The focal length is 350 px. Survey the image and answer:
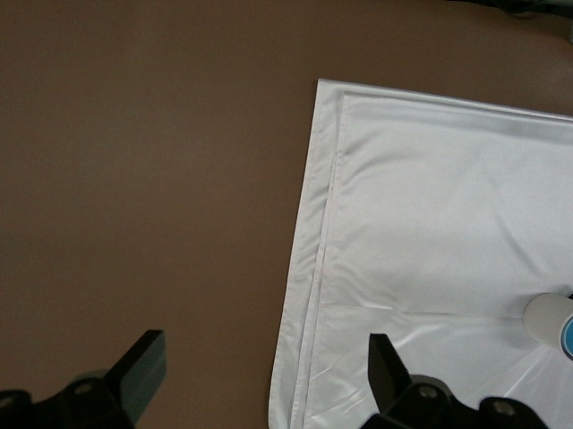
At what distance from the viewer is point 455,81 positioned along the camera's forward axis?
567 mm

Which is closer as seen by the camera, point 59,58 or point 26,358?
point 59,58

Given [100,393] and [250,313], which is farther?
[250,313]

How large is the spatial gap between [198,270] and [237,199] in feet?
0.45

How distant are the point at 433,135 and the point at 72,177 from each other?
1.975ft

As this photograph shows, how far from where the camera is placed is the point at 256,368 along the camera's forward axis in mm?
602

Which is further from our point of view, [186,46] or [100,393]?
[186,46]

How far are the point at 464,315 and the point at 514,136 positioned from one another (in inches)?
12.44

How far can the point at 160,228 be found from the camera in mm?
580

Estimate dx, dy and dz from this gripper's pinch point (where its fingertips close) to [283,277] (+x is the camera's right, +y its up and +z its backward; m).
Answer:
(0.000, -0.038, -0.425)

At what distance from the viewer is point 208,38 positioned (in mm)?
557

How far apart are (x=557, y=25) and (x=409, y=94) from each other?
26.2cm

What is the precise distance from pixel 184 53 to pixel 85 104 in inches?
7.20

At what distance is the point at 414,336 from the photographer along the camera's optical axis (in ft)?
1.97

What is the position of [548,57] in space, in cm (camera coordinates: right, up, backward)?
(42.5, 26.4, -56.5)

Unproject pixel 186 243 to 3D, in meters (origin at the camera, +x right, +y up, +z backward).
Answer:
(-0.173, -0.042, -0.583)

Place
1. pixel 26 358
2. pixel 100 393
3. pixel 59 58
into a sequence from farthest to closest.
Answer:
1. pixel 26 358
2. pixel 59 58
3. pixel 100 393

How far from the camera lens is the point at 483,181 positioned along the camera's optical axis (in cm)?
57.9

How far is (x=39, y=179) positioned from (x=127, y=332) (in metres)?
0.29

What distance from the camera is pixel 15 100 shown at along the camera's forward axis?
559mm

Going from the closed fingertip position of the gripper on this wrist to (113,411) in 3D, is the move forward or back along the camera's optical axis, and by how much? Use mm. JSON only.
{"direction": "back", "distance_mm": 72}

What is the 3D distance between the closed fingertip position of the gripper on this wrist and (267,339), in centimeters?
45.8

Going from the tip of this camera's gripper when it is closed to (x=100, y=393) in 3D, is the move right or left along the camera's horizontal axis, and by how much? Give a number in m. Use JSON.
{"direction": "left", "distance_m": 0.046}

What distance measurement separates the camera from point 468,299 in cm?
59.6

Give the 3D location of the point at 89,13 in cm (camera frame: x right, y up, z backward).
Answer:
(-32.1, 32.8, -55.1)

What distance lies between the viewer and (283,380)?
60.3 cm

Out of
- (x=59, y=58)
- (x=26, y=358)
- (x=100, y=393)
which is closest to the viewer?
(x=100, y=393)
